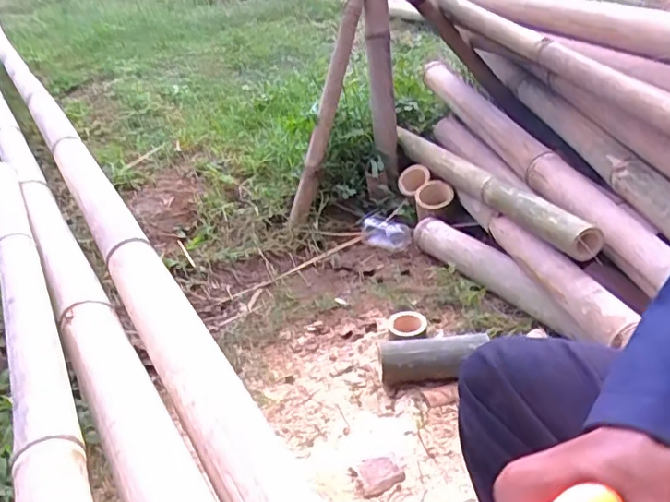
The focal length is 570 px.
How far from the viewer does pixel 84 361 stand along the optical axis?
2.067 ft

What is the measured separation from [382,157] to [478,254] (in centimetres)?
36.9

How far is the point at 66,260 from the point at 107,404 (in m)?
0.344

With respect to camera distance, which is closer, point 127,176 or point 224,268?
point 224,268

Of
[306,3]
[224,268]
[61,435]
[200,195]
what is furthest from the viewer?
[306,3]

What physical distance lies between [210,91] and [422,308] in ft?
3.514

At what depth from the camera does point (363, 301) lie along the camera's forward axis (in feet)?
3.402

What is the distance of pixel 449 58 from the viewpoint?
6.103ft

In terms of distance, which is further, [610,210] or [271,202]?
[271,202]

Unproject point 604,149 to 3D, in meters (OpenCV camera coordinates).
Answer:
(0.474, -0.179, 0.997)

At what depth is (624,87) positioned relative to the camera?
877mm

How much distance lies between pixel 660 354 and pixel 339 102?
1.016 meters

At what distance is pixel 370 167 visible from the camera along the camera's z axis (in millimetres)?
1261

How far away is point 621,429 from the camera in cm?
28.4

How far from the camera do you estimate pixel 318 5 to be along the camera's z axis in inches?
87.14

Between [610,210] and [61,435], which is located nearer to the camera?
[61,435]

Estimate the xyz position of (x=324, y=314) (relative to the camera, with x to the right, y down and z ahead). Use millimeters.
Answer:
(-19, 114, 1028)

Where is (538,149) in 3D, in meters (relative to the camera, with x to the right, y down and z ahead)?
(0.372, -0.186, 1.037)

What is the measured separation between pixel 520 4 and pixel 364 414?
81.7 cm

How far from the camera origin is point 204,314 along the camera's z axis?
3.476ft

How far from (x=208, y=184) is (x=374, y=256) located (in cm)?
45.6

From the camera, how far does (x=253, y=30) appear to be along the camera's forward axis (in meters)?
2.117

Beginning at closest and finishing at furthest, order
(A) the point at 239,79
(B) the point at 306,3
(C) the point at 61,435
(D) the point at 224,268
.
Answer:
1. (C) the point at 61,435
2. (D) the point at 224,268
3. (A) the point at 239,79
4. (B) the point at 306,3
